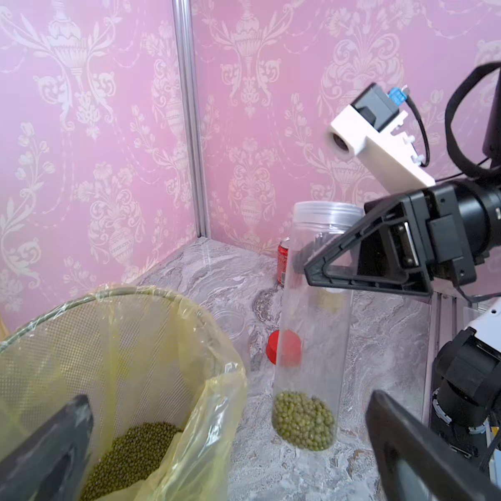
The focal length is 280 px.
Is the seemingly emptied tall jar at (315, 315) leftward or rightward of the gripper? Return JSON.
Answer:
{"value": "right"}
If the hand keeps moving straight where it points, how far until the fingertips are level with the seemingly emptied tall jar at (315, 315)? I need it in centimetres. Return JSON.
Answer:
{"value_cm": 11.1}
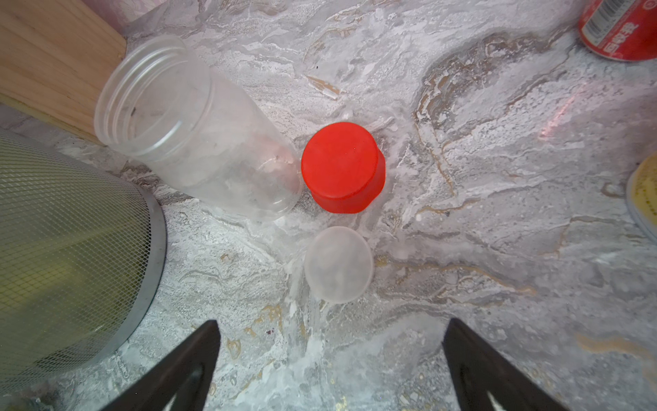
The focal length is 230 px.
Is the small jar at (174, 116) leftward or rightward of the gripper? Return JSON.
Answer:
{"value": "left"}
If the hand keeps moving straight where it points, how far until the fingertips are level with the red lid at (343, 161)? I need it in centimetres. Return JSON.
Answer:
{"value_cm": 11.6}
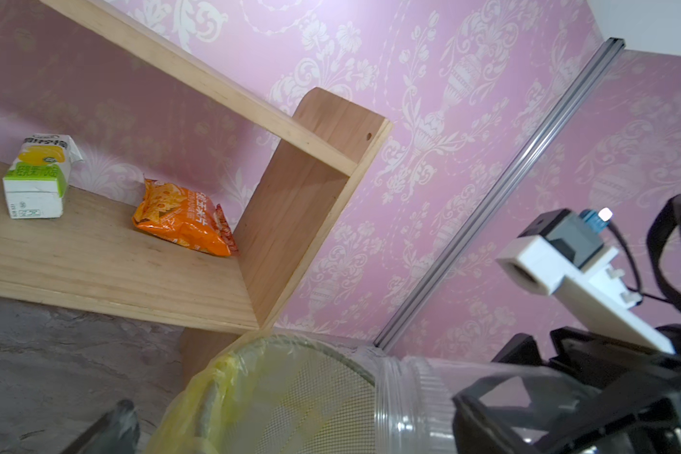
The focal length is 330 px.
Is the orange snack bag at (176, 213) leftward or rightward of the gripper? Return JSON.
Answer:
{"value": "left"}
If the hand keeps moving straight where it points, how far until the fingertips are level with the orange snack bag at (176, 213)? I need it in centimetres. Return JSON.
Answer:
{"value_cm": 32.9}
